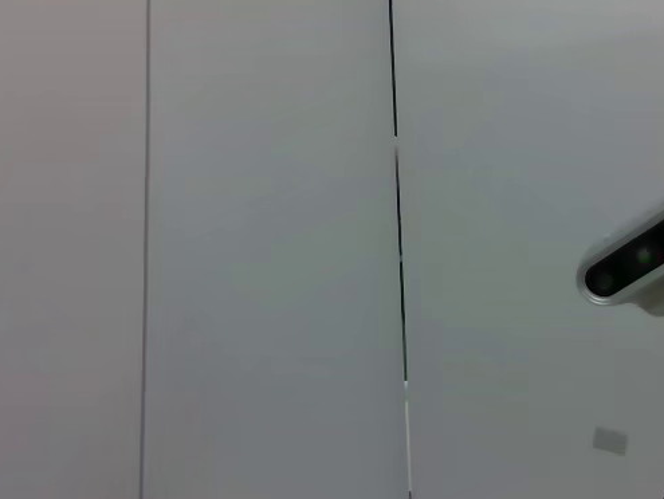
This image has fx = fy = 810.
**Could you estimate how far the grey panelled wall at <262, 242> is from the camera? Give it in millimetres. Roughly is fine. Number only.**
629

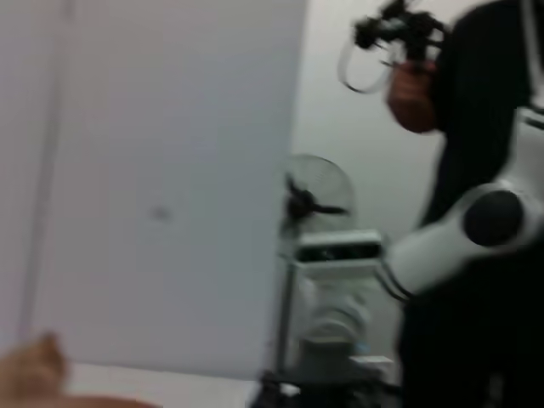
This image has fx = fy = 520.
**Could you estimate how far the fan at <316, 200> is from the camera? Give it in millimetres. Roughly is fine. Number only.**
2637

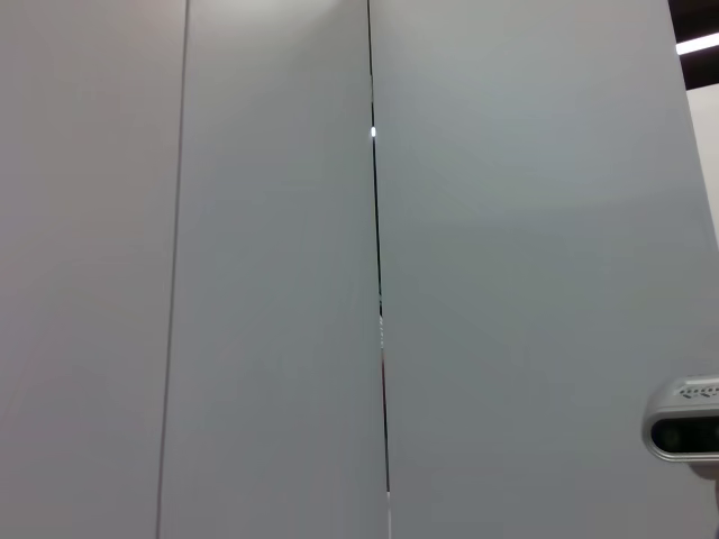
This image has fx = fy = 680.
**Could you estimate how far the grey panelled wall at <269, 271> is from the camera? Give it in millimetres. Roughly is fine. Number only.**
656

